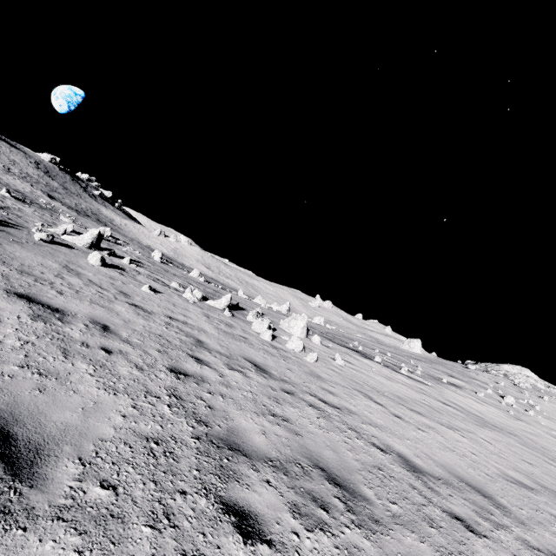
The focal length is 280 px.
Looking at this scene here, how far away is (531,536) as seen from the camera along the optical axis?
16.8 ft

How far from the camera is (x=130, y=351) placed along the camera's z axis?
18.7ft

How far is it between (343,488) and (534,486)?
7.52 m

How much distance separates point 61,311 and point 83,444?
432 cm

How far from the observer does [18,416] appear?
3055 millimetres

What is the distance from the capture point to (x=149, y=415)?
400cm

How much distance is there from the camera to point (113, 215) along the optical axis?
77562 mm

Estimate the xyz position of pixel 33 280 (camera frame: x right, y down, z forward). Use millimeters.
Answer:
(-6601, 59, 7504)

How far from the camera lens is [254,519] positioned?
10.00ft

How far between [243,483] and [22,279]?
766 centimetres

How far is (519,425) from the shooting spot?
15328 millimetres

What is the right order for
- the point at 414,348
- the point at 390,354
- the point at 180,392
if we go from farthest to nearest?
the point at 414,348 → the point at 390,354 → the point at 180,392

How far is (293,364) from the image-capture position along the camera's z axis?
9.84 metres

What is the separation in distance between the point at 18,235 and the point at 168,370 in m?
12.0

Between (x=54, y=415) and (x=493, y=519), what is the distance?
24.5 ft

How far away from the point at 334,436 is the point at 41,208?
1390 inches

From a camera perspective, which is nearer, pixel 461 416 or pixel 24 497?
pixel 24 497

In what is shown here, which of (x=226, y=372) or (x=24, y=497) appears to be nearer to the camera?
(x=24, y=497)

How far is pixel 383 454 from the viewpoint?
5863 mm

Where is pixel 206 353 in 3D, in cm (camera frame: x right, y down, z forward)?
(-192, 201, 745)

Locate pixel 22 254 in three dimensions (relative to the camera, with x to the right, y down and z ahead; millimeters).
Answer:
(-8664, -780, 9414)

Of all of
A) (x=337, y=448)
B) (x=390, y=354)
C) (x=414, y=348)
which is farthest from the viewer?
(x=414, y=348)
